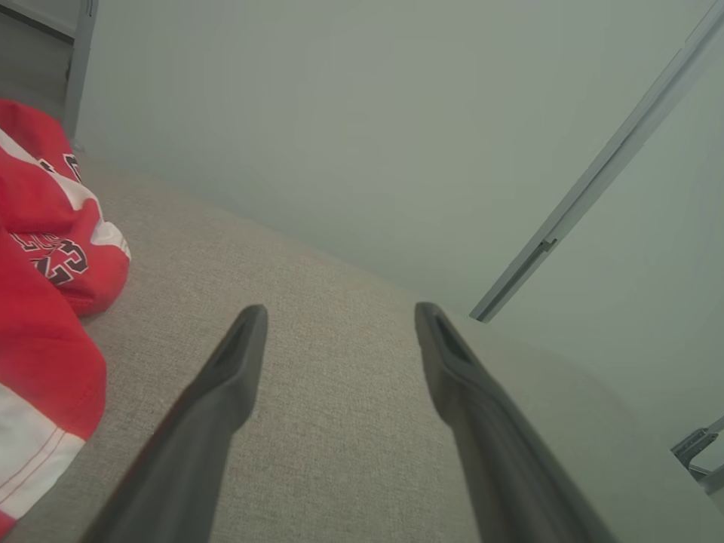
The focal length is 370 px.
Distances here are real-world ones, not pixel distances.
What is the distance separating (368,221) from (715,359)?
1.066 metres

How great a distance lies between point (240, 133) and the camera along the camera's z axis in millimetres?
679

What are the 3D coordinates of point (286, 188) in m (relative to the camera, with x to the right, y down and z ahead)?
(-0.149, -0.164, 0.732)

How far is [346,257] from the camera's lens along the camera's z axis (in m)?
0.809

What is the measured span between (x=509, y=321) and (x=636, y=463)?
1.620 ft

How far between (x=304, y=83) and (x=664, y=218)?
0.811 meters

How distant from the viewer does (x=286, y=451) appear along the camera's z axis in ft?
0.731

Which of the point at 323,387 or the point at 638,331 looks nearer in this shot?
the point at 323,387

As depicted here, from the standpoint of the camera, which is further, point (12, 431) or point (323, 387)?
point (323, 387)

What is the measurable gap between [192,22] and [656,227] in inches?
39.65

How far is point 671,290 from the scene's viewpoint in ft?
2.986

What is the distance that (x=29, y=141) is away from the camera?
0.271 meters

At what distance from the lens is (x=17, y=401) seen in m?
0.155

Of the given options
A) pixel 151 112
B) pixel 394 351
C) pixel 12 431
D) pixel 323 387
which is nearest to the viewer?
pixel 12 431

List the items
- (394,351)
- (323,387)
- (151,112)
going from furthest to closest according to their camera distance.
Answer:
(151,112) > (394,351) > (323,387)

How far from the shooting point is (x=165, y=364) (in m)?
0.227

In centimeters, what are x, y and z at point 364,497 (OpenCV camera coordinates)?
(0.2, 14.2, 22.5)

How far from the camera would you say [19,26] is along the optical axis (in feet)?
6.333

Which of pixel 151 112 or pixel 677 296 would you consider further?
pixel 677 296

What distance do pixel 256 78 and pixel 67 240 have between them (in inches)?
21.06

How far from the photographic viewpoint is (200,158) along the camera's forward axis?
0.693 m

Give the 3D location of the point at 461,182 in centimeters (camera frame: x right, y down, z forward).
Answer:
(19.8, -17.7, 75.9)

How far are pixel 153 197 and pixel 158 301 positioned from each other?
190mm
